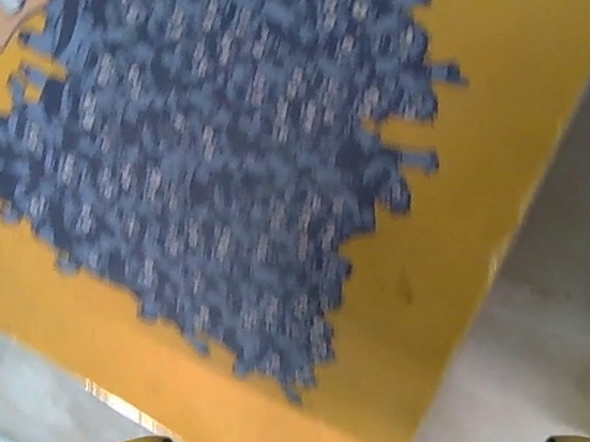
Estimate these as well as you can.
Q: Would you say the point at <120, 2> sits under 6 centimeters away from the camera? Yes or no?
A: No
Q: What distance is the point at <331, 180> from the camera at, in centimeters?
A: 8.5 centimeters
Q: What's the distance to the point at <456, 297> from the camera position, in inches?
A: 3.2 inches
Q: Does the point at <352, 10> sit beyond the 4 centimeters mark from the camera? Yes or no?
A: Yes
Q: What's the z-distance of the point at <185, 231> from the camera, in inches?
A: 4.0 inches
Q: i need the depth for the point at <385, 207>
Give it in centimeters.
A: 8.2 centimeters
